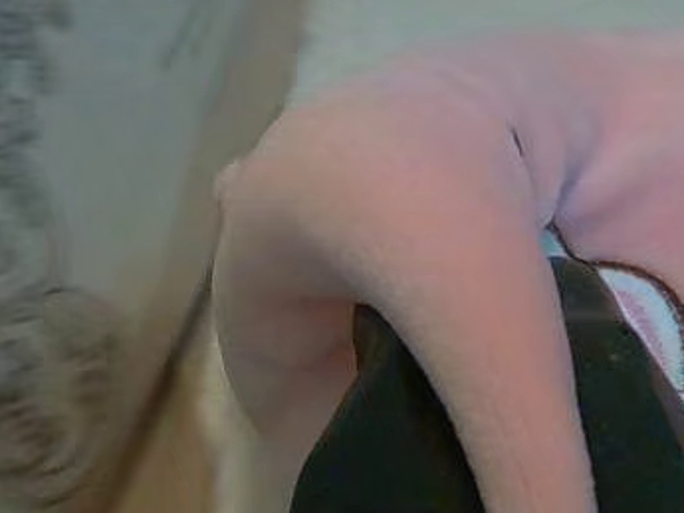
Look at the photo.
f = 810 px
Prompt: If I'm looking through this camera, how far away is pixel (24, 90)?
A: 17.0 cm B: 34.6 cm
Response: B

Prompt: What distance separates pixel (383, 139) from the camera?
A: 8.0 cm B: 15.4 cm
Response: A

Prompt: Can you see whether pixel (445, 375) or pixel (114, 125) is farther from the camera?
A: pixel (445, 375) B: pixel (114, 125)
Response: B

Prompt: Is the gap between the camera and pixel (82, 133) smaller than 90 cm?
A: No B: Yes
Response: B

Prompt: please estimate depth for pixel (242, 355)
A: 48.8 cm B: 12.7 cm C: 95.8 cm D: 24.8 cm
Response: B

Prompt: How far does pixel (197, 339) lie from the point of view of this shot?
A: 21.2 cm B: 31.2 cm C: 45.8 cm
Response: C

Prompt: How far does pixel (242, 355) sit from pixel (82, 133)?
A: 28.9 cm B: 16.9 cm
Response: A

